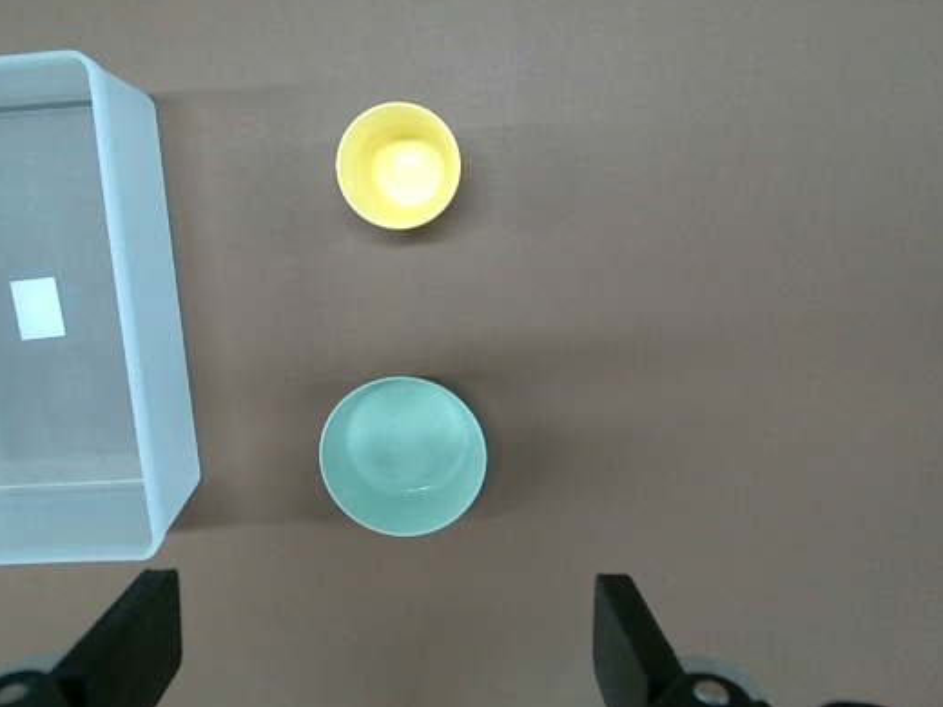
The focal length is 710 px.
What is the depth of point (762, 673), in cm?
57.2
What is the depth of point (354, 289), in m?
0.530
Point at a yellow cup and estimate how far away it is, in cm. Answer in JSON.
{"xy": [399, 162], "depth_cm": 51.2}
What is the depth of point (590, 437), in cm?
54.4
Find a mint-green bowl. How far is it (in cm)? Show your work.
Pixel: (403, 446)
Opposite edges: (320, 456), (485, 456)
Size in the image = 485 - 320 = 165 px
True size ≈ 12.1 cm
Depth = focal length * true size / size in the image = 710 * 12.1 / 165 = 52.1 cm
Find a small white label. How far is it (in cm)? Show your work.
Pixel: (37, 294)
Opposite edges: (32, 279), (44, 338)
Size in the image = sqrt((44 - 32)^2 + (338 - 279)^2) = 60 px
True size ≈ 4.6 cm
Depth = focal length * true size / size in the image = 710 * 4.6 / 60 = 54.4 cm
